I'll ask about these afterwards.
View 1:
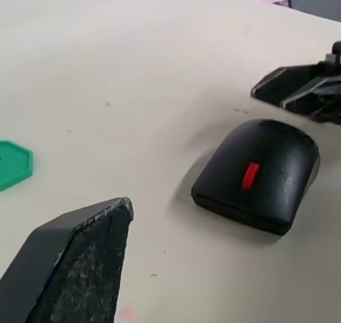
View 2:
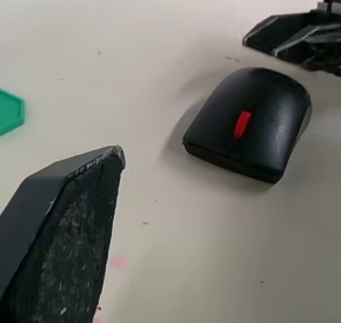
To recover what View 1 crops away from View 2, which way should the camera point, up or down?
Down
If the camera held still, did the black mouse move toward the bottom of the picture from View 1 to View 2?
No
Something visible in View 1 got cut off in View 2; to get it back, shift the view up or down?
Up
